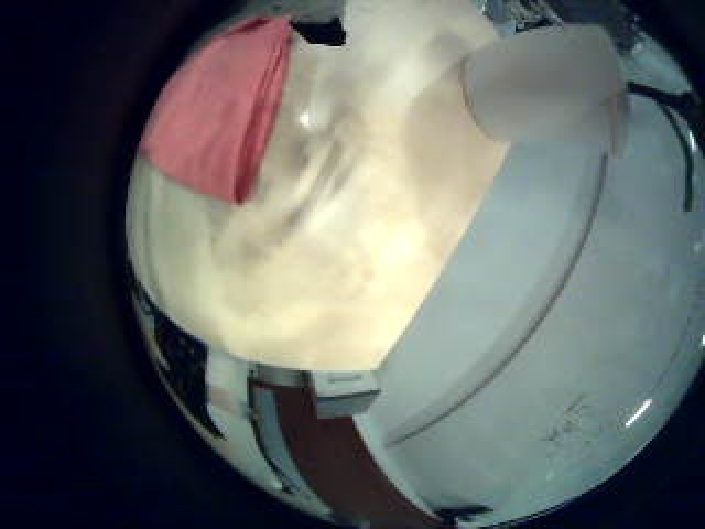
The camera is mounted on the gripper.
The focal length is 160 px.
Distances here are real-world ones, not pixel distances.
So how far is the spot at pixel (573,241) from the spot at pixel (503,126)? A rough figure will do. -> 55 cm
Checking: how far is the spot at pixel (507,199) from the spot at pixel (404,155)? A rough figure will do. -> 68 cm
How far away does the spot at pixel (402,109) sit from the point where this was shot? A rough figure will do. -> 16 cm
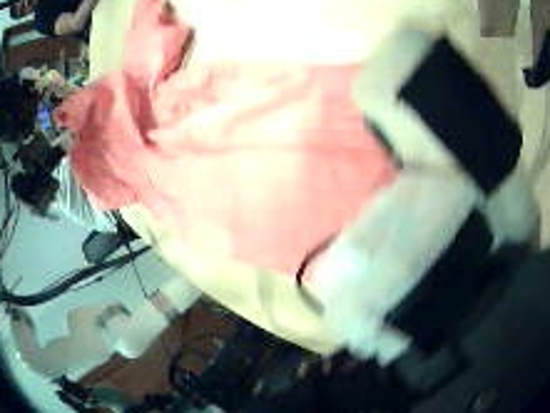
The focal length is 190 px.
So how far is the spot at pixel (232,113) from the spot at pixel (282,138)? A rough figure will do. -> 5 cm
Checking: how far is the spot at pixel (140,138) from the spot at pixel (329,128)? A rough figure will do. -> 25 cm
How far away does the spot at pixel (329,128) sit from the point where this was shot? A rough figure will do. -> 11 cm
